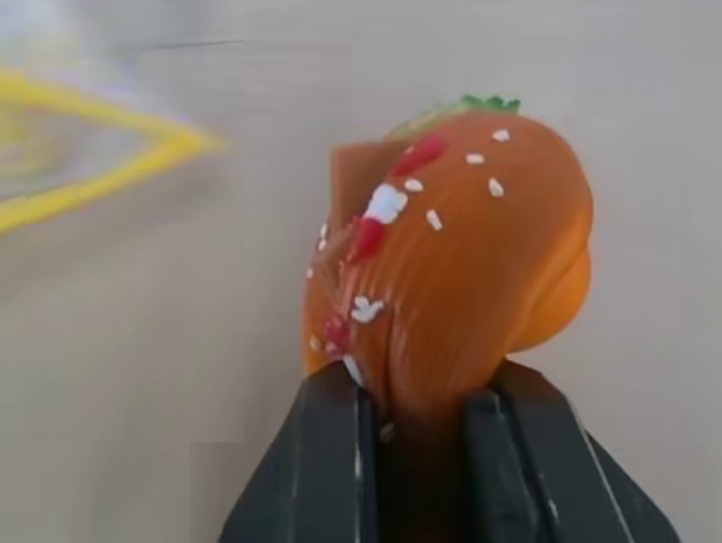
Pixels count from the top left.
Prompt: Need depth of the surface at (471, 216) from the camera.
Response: 7.9 centimeters.

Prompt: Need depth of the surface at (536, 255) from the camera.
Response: 8.1 centimeters.

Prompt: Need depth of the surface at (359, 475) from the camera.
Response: 6.2 centimeters.

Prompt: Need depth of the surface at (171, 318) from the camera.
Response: 15.2 centimeters.

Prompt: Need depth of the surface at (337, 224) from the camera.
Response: 9.2 centimeters.

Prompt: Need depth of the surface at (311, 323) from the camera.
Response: 8.8 centimeters.

